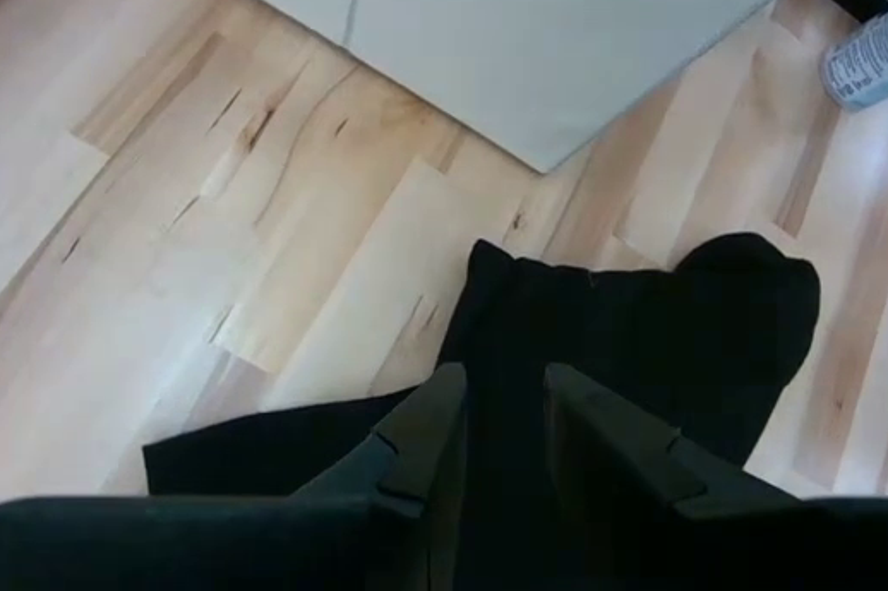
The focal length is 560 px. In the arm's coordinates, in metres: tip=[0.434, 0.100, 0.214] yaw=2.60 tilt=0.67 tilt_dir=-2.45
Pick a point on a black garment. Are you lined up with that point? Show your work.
Black garment: at (690, 336)
Going straight down, the gripper lands at: (375, 425)
Error right in the image ≈ 0.187 m
Error up in the image ≈ 0.053 m
Image right, in the arm's axes = (cos(yaw), sin(yaw)) = (cos(2.60), sin(2.60)) = (-0.857, 0.516)
Image up, in the arm's axes = (-sin(yaw), cos(yaw)) = (-0.516, -0.857)
Move = error right × image right + error up × image up = 0.187 × (-0.857, 0.516) + 0.053 × (-0.516, -0.857) = (-0.188, 0.051) m
Goal = tip + move = (0.434, 0.100) + (-0.188, 0.051) = (0.246, 0.151) m
Distance to move = √((-0.188)² + 0.051²) = 0.195 m
Lined up (within 0.02 m)? 0.195 ≥ 0.02, so no
